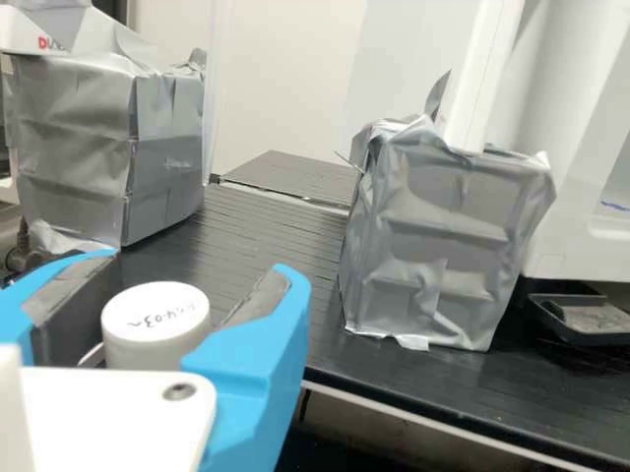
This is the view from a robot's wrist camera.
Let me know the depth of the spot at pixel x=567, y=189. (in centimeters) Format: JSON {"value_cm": 25.0}
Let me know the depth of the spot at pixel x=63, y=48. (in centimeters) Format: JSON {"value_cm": 27.5}
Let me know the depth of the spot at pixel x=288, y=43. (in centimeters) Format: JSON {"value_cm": 102.4}
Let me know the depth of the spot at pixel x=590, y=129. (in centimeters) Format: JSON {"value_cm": 23.8}
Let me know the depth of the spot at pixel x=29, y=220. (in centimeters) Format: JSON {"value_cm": 29.8}
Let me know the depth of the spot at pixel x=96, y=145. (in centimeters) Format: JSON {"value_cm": 26.8}
